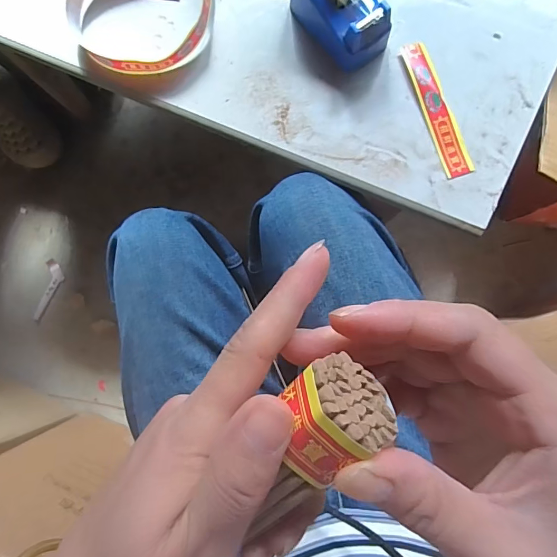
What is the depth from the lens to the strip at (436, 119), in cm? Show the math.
Edges: (409, 44), (462, 176)
True size across the line of sight ≈ 13.6 cm
Apparent size = √((462 - 409)² + (176 - 44)²) = 142 px
Focal length ≈ 410 px
Depth = focal length · true size / apparent size = 410 · 13.6 / 142 = 39.3 cm
